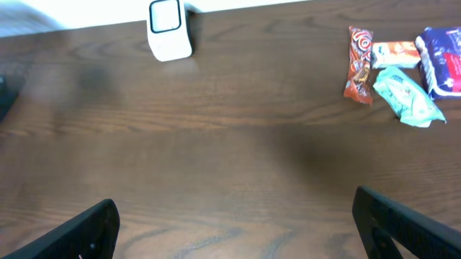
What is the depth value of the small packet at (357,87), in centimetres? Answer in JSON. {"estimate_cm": 41.1}
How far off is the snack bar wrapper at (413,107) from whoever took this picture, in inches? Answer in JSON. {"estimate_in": 14.4}
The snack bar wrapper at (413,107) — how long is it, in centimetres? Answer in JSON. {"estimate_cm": 11.6}
